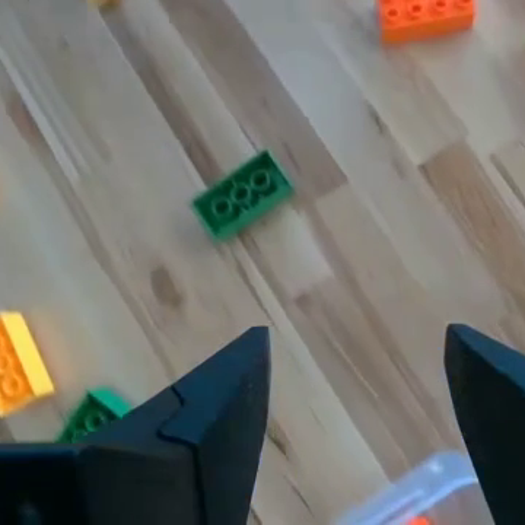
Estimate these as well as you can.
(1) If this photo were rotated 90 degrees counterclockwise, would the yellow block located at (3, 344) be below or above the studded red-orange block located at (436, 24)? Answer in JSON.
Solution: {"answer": "below"}
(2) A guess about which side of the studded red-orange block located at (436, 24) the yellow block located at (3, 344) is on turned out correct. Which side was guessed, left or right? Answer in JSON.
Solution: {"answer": "left"}
